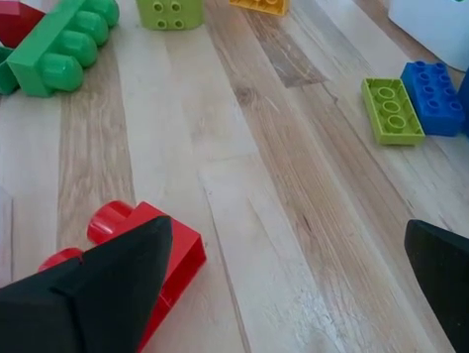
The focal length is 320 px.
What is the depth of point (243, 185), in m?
0.213
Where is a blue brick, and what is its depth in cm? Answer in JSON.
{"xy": [425, 79], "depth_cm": 25.3}
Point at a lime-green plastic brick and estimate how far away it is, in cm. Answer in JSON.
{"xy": [397, 129], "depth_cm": 23.3}
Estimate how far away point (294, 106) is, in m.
0.260
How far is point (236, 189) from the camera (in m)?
0.211
